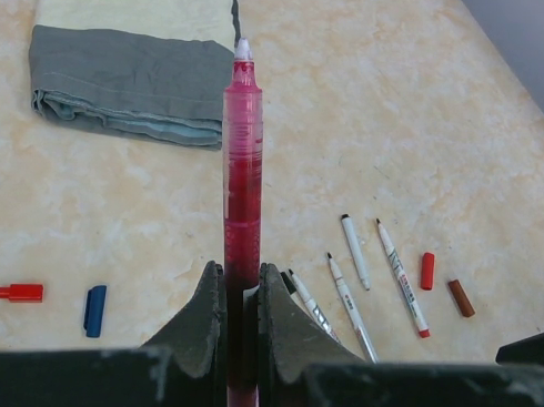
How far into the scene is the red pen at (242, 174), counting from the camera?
The camera is 100 millimeters from the red pen at (242, 174).
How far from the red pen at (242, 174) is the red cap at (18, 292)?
I get 299 millimeters.
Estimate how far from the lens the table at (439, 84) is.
Approximately 649 millimeters.
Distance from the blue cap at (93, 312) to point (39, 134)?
About 176 millimeters apart.
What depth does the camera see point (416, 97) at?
619 millimeters, roughly.
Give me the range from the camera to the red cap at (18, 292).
Depth: 319 millimeters.
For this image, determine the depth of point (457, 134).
Somewhere near 617 millimeters.
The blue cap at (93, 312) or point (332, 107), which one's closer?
Should be the blue cap at (93, 312).
